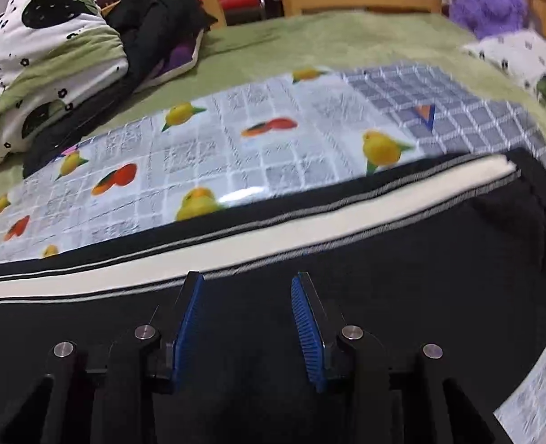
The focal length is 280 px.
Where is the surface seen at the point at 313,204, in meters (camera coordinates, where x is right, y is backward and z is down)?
(0.042, -0.284, -0.018)

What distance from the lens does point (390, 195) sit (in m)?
0.268

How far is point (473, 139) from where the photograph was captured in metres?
0.320

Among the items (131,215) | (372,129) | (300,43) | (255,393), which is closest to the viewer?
(255,393)

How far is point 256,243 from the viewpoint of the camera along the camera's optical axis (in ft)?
0.857

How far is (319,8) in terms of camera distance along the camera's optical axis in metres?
0.783

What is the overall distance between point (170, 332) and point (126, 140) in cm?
47.0

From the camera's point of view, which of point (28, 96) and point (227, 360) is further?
point (28, 96)

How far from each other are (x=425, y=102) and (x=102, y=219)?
53.8cm

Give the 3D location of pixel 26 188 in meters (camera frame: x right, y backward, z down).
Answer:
(-0.532, -0.422, -0.066)

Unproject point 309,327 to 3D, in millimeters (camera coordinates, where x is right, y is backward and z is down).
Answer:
(13, -89, 36)

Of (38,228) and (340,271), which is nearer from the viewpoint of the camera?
(340,271)

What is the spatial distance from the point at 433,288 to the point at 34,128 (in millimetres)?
808

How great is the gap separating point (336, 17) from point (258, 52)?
37.5 cm

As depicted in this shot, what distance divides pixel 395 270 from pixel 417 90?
1.255ft

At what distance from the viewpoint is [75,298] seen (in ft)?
0.799

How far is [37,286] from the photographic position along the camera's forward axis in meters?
0.260

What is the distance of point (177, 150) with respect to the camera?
0.388 m

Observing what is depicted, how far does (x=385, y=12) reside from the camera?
78.8cm

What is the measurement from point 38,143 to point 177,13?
1.552 ft

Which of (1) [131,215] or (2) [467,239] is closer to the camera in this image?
(2) [467,239]

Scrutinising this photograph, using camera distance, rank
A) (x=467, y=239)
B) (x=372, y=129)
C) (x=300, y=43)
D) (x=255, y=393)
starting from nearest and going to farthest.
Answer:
(x=255, y=393) < (x=467, y=239) < (x=372, y=129) < (x=300, y=43)

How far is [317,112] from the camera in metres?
0.402
